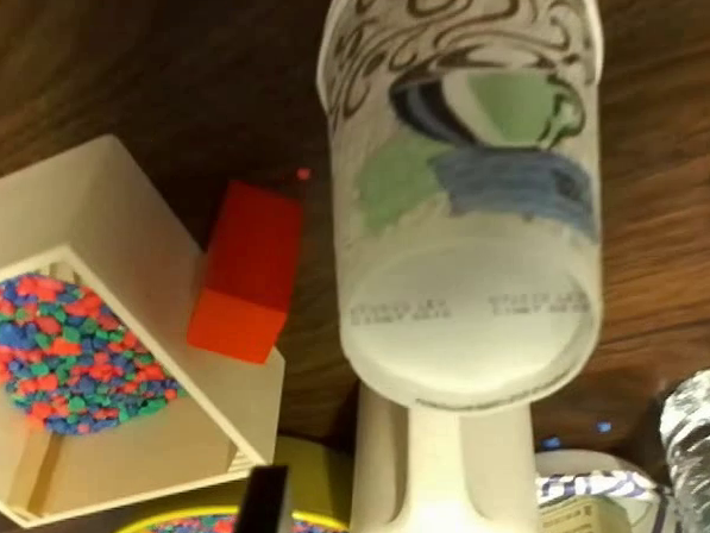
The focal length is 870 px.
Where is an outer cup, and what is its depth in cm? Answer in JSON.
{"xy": [463, 32], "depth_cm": 20.7}
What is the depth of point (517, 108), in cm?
19.8
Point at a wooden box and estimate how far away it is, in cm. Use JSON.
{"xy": [71, 220], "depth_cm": 28.0}
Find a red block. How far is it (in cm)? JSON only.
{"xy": [257, 232], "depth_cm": 31.0}
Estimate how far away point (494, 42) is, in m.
0.204
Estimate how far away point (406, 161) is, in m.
0.201
